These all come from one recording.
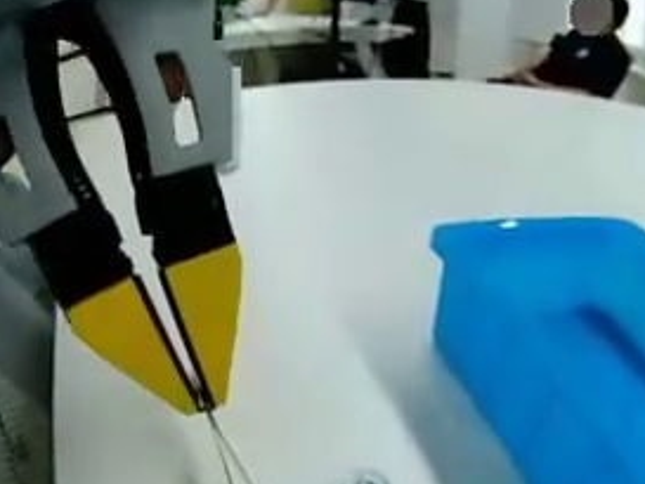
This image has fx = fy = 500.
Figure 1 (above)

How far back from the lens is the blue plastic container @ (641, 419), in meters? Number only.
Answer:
0.171
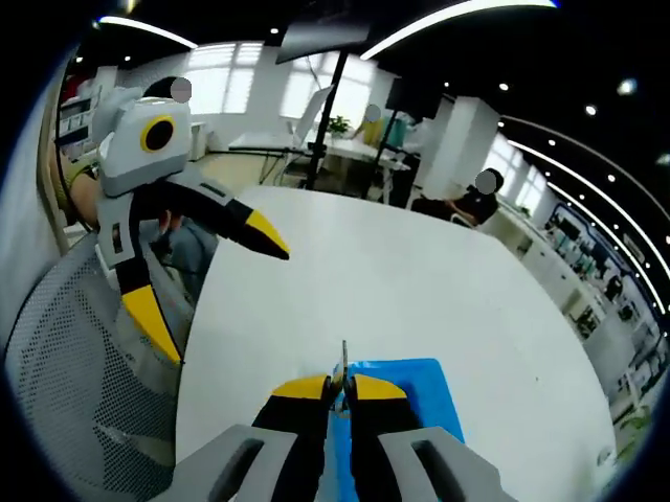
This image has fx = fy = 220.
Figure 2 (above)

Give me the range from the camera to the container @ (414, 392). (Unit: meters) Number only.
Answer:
0.224
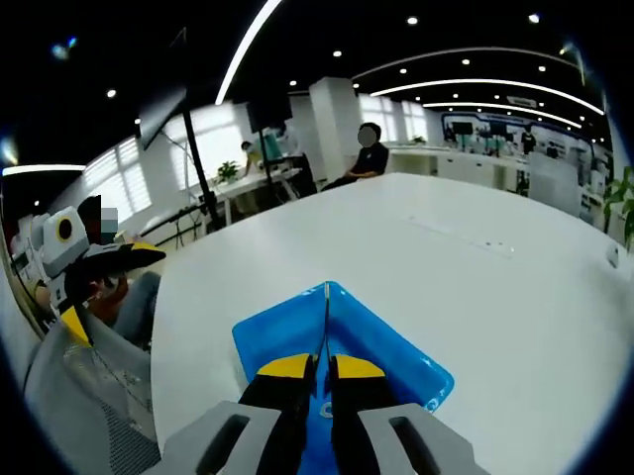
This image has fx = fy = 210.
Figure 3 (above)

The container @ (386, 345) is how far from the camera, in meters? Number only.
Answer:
0.160
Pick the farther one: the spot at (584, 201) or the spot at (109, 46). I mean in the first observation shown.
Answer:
spot at (584, 201)
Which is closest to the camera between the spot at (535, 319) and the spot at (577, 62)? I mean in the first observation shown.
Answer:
spot at (535, 319)
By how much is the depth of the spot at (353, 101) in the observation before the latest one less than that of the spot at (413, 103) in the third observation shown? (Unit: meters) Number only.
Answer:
1.491
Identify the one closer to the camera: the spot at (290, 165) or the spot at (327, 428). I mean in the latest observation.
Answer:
spot at (327, 428)
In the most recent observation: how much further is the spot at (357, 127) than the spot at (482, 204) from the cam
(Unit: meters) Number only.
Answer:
2.898
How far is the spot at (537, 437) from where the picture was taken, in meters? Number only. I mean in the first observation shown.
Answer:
0.140
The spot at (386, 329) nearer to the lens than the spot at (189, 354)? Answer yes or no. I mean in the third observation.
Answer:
yes
